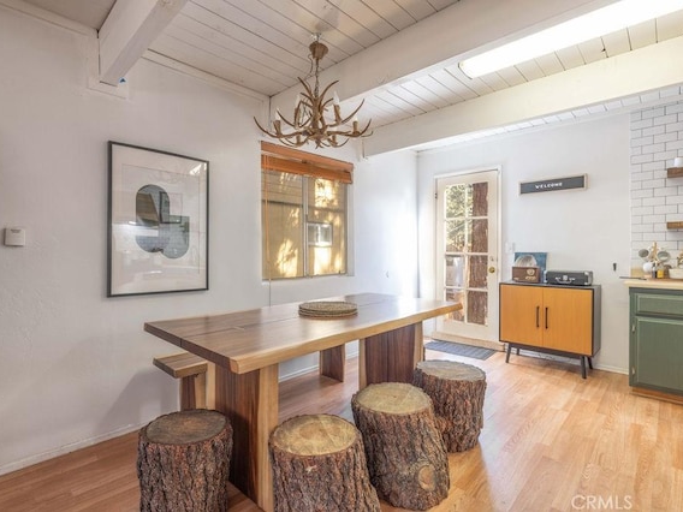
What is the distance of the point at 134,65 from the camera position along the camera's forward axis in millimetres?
2294

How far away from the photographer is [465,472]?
6.59 feet

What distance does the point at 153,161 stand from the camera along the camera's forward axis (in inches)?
98.4

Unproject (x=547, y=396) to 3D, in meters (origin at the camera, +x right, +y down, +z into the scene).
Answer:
(1.69, 1.15, 3.02)

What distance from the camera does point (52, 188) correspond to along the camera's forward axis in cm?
212

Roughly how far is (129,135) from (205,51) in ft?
2.45

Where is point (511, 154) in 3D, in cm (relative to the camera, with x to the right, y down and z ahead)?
(194, -116, 422)

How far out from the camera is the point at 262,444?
170cm

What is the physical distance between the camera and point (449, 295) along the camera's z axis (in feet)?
15.9

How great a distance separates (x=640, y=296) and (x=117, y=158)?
13.2ft

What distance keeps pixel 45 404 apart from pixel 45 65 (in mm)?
1941

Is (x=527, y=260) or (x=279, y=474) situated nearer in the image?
(x=279, y=474)

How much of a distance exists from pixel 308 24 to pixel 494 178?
3.01m

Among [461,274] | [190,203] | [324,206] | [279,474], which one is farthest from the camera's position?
[461,274]

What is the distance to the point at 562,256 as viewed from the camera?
3.90 m

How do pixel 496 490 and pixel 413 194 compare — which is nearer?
pixel 496 490

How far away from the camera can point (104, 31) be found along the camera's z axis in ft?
7.16

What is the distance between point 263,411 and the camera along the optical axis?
5.52ft

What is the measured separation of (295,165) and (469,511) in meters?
2.87

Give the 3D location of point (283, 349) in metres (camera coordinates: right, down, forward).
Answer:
(-0.24, 0.38, 1.49)

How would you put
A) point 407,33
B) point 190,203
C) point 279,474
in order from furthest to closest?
point 190,203, point 407,33, point 279,474

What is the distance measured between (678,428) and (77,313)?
3949 millimetres

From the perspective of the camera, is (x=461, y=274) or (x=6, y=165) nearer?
(x=6, y=165)
